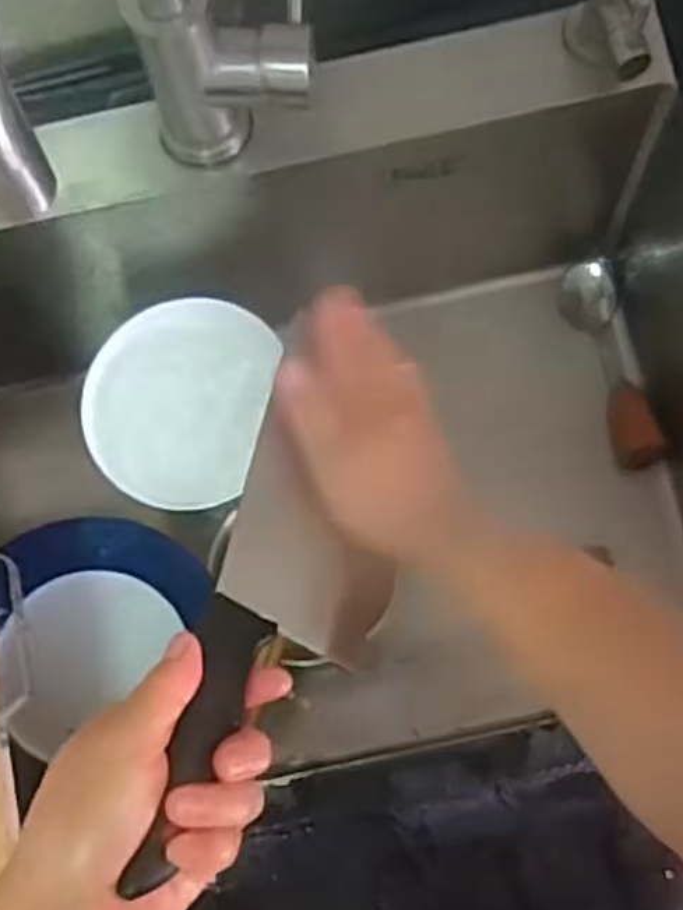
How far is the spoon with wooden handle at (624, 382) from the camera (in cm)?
70.1
